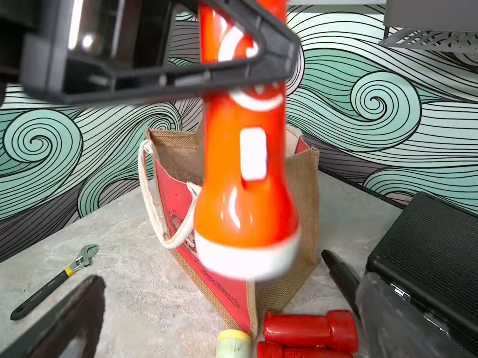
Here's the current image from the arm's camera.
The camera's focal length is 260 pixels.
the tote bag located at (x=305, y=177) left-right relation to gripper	right
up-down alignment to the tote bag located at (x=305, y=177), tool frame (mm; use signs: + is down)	119
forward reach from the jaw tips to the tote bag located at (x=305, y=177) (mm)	247
